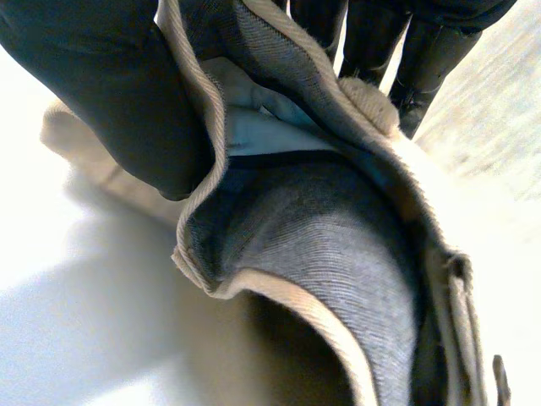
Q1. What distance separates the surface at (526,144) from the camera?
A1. about 0.584 m

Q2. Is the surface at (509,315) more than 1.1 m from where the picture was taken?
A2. no

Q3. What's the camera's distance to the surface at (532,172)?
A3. about 0.582 m

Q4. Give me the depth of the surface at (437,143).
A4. about 0.663 m

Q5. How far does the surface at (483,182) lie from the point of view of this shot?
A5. about 0.623 m

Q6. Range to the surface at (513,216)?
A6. about 0.600 m

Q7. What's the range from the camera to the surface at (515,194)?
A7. about 0.598 m

